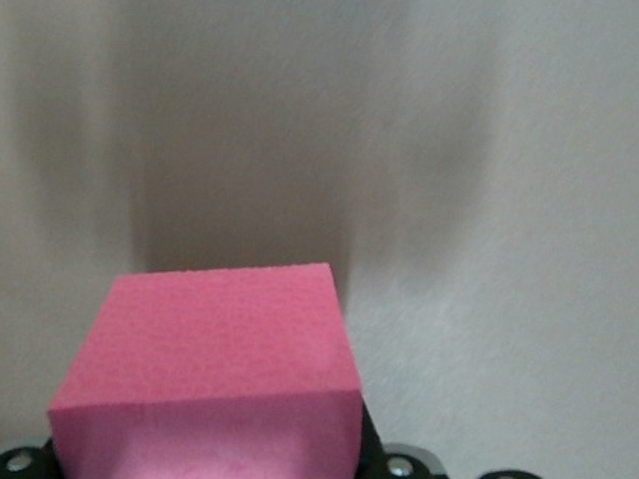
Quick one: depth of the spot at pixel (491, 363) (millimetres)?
The depth is 194mm.

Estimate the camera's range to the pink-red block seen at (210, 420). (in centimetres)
11.1cm, roughly.

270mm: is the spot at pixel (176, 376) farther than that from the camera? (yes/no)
no

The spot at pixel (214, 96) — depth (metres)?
Depth: 0.175m.

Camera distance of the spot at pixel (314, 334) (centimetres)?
Roughly 13.1cm.

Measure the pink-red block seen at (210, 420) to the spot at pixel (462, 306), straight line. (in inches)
Just about 4.0in.

